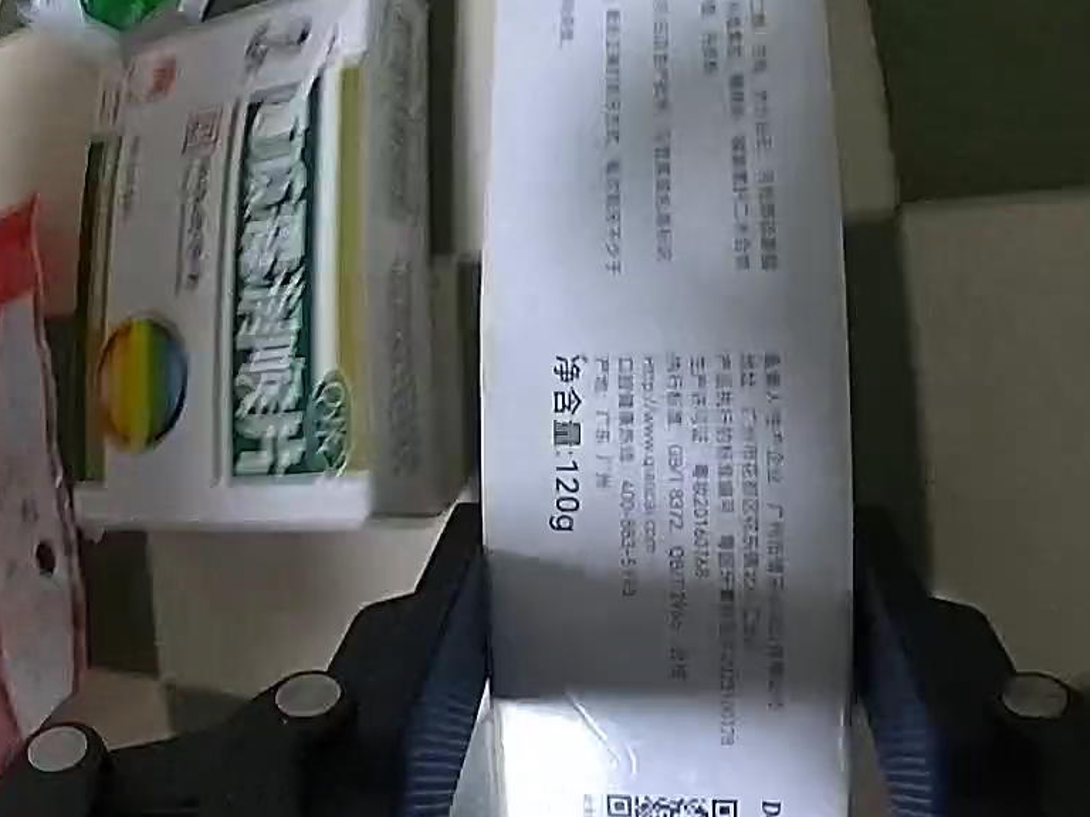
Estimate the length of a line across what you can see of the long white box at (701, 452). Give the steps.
True size ≈ 4.4 cm
Endpoints: (480, 452), (850, 452)
Size in the image = 850 - 480 = 370 px
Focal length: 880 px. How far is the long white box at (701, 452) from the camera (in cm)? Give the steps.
Distance = focal length · true size / size in the image = 880 · 4.4 / 370 = 10.5 cm
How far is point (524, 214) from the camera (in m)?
0.109
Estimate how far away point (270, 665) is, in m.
0.145
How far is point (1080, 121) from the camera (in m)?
0.134
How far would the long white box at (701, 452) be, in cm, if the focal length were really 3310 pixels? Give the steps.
Distance = focal length · true size / size in the image = 3310 · 4.4 / 370 = 39.4 cm
